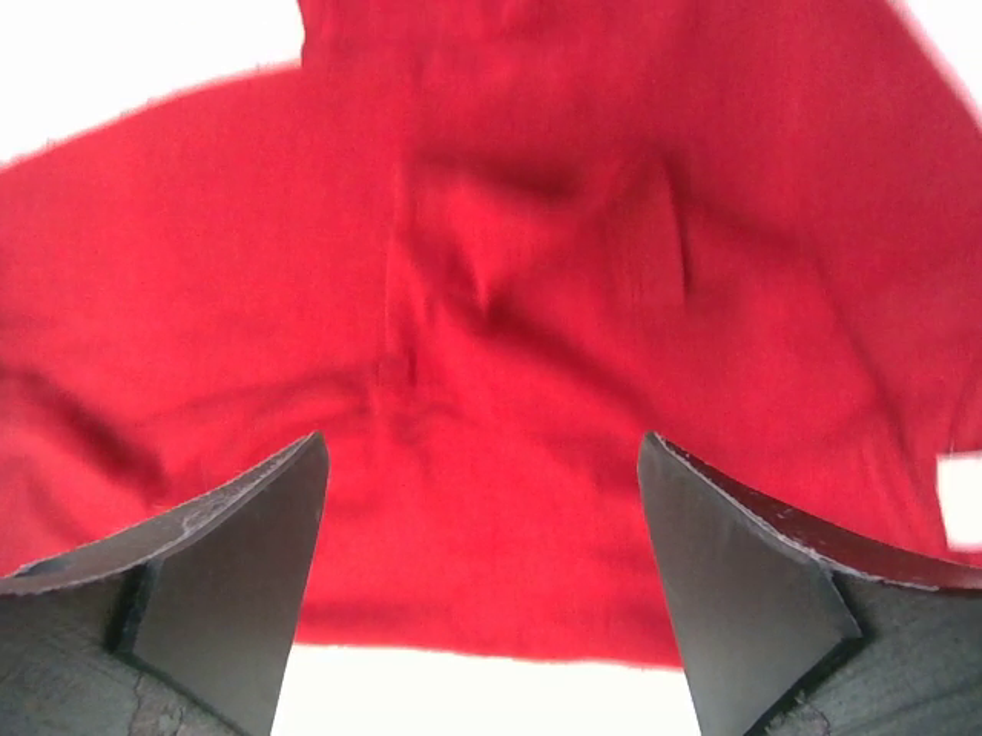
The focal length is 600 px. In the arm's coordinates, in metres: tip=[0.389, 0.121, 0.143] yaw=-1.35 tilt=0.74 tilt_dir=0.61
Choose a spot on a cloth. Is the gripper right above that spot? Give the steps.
Cloth: pixel (510, 238)
Where the gripper would land: (575, 365)
Error right in the image ≈ -0.031 m
Error up in the image ≈ 0.055 m
Image right, in the arm's axes = (cos(yaw), sin(yaw)) = (cos(-1.35), sin(-1.35)) = (0.219, -0.976)
Image up, in the arm's axes = (-sin(yaw), cos(yaw)) = (0.976, 0.219)
Move = error right × image right + error up × image up = -0.031 × (0.219, -0.976) + 0.055 × (0.976, 0.219) = (0.047, 0.042) m
Target = tip + move = (0.389, 0.121) + (0.047, 0.042) = (0.436, 0.163) m
Distance to move = √(0.047² + 0.042²) = 0.063 m
Lined up (within 0.02 m)? 0.063 ≥ 0.02, so no
